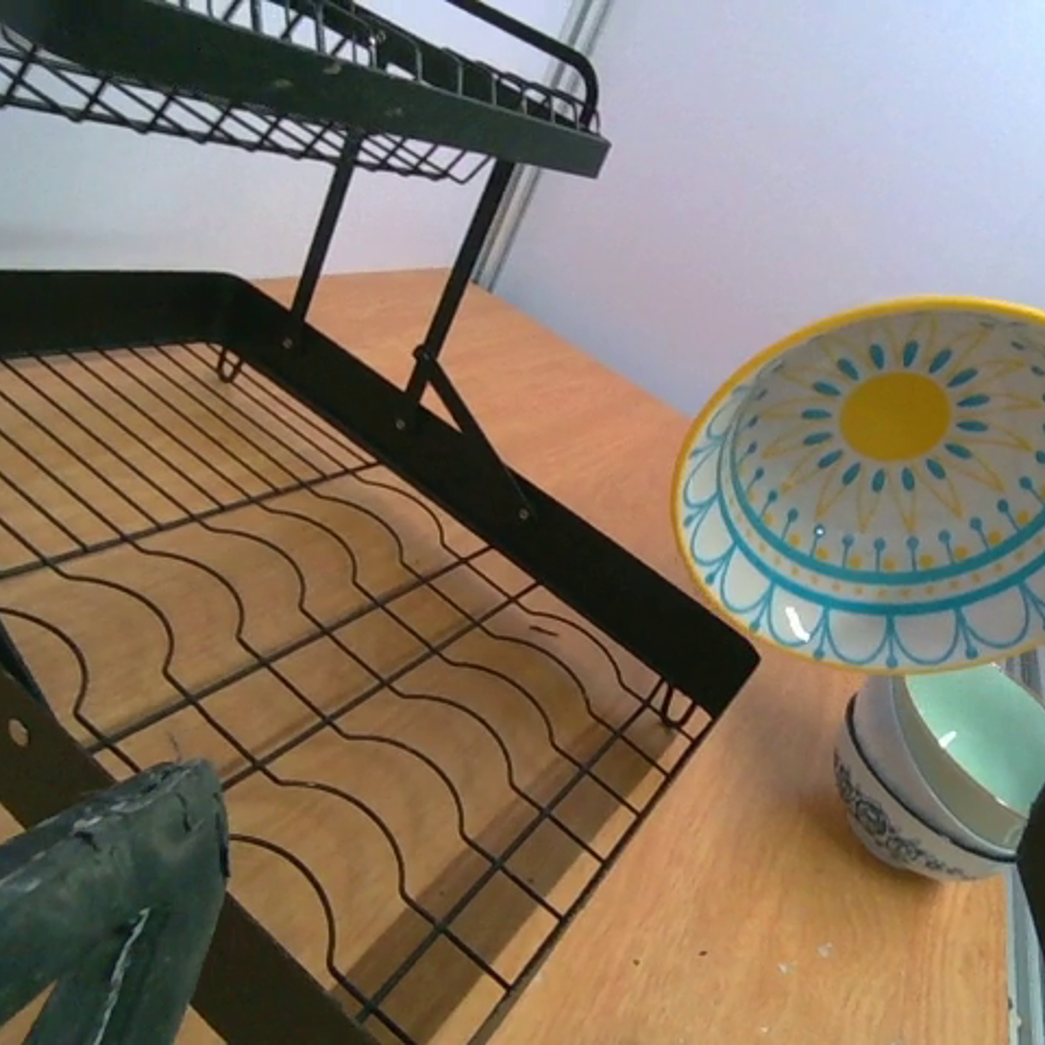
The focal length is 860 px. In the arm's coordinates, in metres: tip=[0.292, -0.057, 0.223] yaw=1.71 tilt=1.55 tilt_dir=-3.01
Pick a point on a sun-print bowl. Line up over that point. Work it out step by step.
Sun-print bowl: pixel (919, 490)
Spot straight below the gripper: below the image
Offset right in the image ≈ 0.094 m
Offset up in the image ≈ 0.162 m
Image right, in the arm's axes = (cos(yaw), sin(yaw)) = (cos(1.71), sin(1.71)) = (-0.139, 0.990)
Image up, in the arm's axes = (-sin(yaw), cos(yaw)) = (-0.990, -0.139)
Move = offset right · image right + offset up · image up = 0.094 · (-0.139, 0.990) + 0.162 · (-0.990, -0.139) = (-0.173, 0.071) m
New position = tip + move = (0.292, -0.057) + (-0.173, 0.071) = (0.119, 0.014) m
Distance to move = √((-0.173)² + 0.071²) = 0.187 m
Already lined up (within 0.02 m)? 0.187 ≥ 0.02, so no
